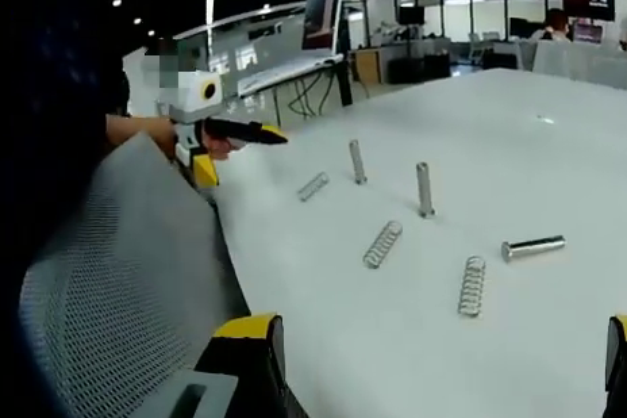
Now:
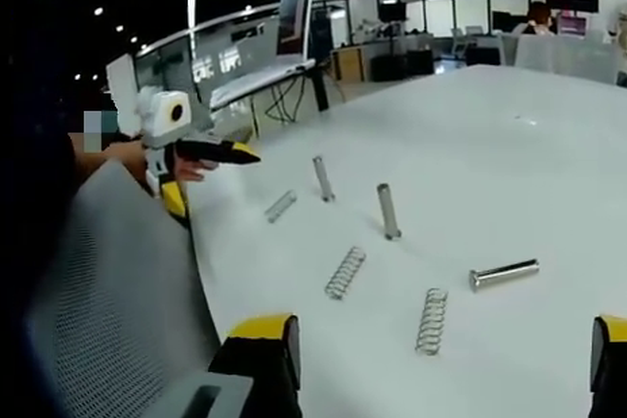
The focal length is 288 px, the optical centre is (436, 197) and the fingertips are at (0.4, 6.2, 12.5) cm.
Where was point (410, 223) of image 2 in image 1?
[443, 202]
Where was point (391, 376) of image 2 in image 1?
[431, 339]
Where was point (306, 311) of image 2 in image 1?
[341, 280]
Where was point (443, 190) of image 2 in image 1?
[473, 175]
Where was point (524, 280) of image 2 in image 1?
[551, 254]
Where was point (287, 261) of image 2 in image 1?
[321, 235]
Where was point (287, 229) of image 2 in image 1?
[319, 207]
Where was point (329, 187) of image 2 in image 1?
[362, 170]
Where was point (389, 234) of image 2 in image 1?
[424, 212]
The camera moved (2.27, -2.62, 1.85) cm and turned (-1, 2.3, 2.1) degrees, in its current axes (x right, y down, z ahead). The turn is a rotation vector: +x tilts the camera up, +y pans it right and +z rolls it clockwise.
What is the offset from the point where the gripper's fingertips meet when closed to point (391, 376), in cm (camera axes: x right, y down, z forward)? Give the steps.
In image 1: (431, 339)
Lens distortion: too large to triangulate
Depth: about 16.5 cm
Right of the camera: about -3.0 cm
Down from the camera: about 12.1 cm
Offset = (right, down, depth) - fingertips = (-3.0, 12.1, 16.5) - (0.4, 6.2, 12.5) = (-3.4, 5.9, 4.0) cm
Between the fingers? no
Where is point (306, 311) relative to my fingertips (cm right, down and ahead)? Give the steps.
In image 1: (341, 280)
Lens distortion: too large to triangulate
Depth: about 21.3 cm
Right of the camera: about -11.1 cm
Down from the camera: about 9.7 cm
Offset = (right, down, depth) - fingertips = (-11.1, 9.7, 21.3) - (0.4, 6.2, 12.5) = (-11.5, 3.5, 8.8) cm
Between the fingers? no
